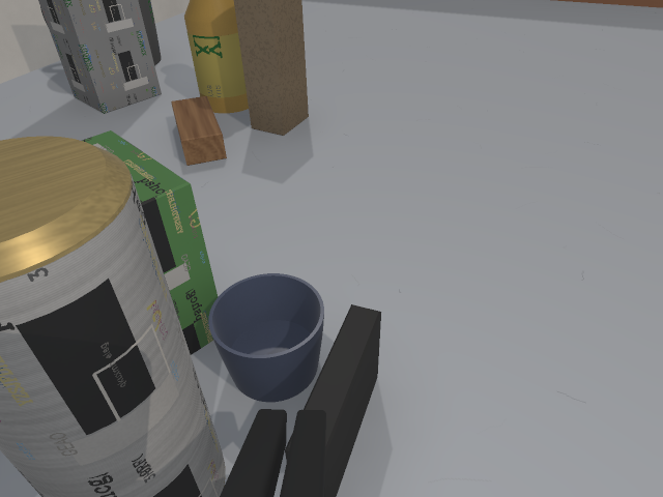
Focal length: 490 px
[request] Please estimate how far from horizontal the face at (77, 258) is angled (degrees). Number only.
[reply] 90
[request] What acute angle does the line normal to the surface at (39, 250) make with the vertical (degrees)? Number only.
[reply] 45
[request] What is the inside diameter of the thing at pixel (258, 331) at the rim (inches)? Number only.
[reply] 1.8
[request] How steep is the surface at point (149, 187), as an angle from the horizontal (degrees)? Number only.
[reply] 0
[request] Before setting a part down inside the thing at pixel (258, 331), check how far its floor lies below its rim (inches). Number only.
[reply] 1.1
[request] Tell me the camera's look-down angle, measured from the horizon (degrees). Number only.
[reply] 39
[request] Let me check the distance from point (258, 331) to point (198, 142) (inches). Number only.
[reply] 7.6
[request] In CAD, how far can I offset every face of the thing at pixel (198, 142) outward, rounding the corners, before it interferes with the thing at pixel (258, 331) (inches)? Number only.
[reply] 7.2
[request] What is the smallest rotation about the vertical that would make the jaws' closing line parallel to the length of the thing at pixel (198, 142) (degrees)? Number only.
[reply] 70
